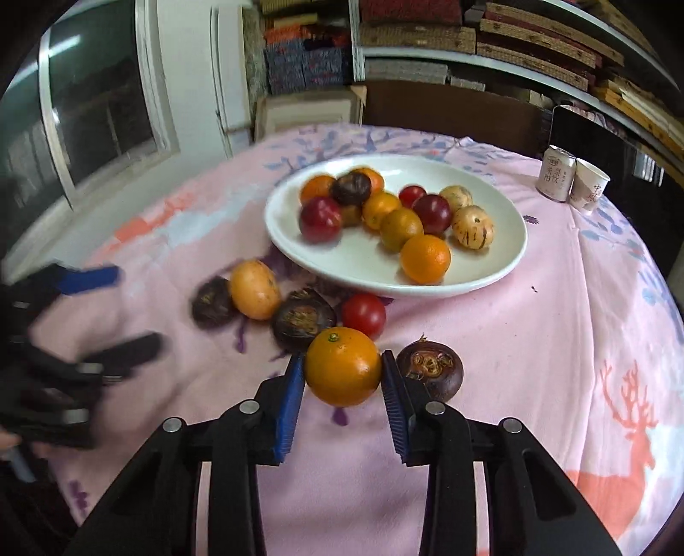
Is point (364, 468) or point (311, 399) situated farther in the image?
point (311, 399)

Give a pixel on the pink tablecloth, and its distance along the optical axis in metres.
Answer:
[535,342], 0.156 metres

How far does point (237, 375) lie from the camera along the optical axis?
156 mm

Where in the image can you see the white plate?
[483, 273]

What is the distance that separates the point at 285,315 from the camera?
165mm

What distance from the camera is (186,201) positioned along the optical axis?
34.4cm

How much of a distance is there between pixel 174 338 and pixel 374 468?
6.75 inches

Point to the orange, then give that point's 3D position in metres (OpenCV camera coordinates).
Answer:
(343, 372), at (0.000, 0.032, 0.102)

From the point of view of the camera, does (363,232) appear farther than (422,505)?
Yes

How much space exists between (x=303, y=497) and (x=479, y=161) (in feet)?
1.81

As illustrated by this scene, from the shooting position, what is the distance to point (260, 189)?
1.114 ft

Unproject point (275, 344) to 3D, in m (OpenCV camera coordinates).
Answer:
(-0.047, 0.036, 0.173)

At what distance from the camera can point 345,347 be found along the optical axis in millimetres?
106

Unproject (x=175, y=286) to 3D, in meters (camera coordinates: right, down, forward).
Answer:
(-0.162, -0.005, 0.217)

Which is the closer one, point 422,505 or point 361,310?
point 422,505

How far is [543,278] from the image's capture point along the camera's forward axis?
20.0 cm

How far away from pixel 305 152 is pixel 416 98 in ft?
2.79

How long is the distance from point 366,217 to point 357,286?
94 millimetres

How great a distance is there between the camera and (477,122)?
858 millimetres

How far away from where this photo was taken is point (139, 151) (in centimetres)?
85.9
